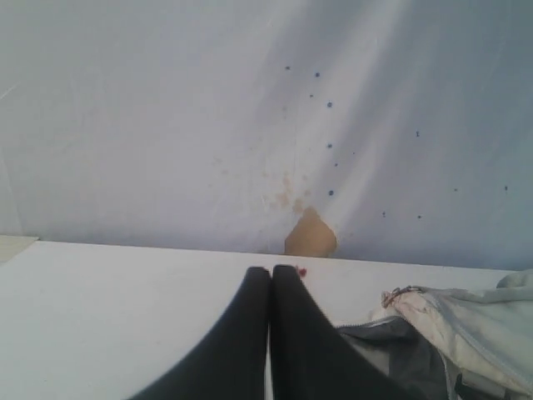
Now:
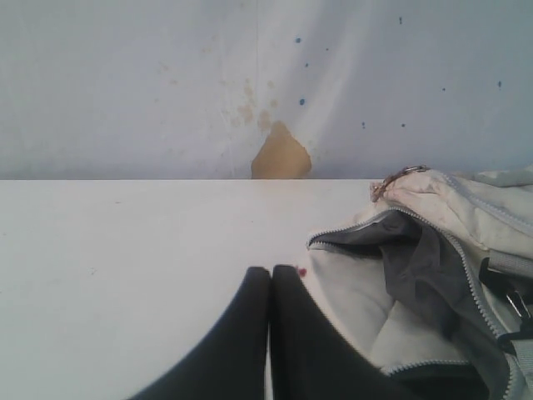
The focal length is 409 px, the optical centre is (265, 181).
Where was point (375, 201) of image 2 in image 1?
[385, 307]
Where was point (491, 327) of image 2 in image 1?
out of view
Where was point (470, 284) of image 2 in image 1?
[449, 393]
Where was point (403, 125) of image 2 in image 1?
[419, 217]
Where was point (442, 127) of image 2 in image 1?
[454, 220]
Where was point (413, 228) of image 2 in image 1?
[414, 334]
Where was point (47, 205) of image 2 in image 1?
[117, 271]
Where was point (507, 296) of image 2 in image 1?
out of view
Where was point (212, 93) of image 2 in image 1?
[256, 182]
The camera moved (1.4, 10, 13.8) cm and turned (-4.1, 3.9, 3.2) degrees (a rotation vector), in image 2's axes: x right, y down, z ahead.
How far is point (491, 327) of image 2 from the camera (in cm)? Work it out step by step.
Same point in image 1: out of view, so can't triangulate
Depth by eye ~ 28.8 cm
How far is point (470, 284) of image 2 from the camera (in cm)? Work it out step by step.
Same point in image 1: (449, 393)
Lens distortion: small
Without the rotation = (449, 393) rotated by (4.1, -3.9, -3.2) degrees = (421, 343)
Parallax in y = 343 - 284 = 59 px
Pixels from centre = 343 - 181 = 162 px
Depth = (focal length * move down - pixels from centre * move ahead) / parallax = (409 * 10 - 162 * 13.8) / 59 = (4090 - 2235.6) / 59 = 1854.4 / 59 = 31.4 cm
